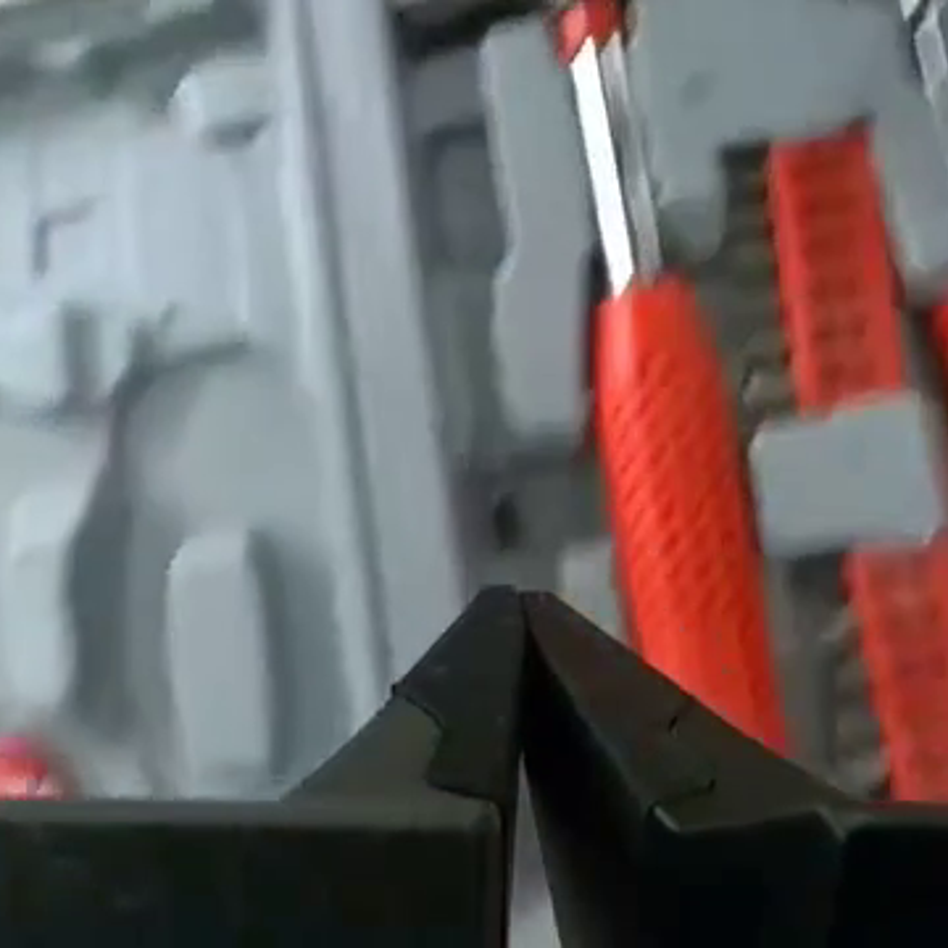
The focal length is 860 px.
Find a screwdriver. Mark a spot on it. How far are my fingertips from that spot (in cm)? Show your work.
Where the fingertips would meet: pixel (513, 630), depth ≈ 11.0 cm
Screwdriver: pixel (685, 551), depth ≈ 14.3 cm
Ahead = object depth - fingertip depth = 14.3 - 11.0 = 3.3 cm
Right of the fingertips ≈ 3.2 cm
Down from the fingertips ≈ -0.7 cm
Straight-line distance = √(ahead² + right² + down²) = √(3.3² + 3.2² + (-0.7)²) = 4.6 cm
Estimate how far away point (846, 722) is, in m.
0.14
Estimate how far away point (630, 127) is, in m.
0.16
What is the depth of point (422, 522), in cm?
15.2
